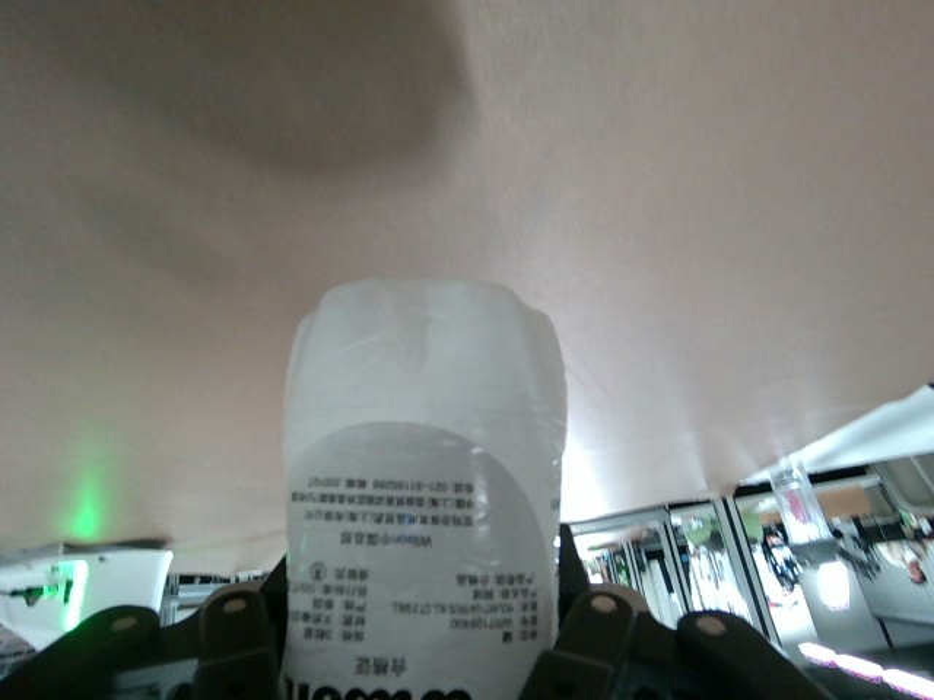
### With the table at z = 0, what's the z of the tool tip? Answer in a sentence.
I'd estimate 11.5cm.

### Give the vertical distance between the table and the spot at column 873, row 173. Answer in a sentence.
It's 0.0cm up.

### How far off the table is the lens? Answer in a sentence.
It's 12.3cm up.

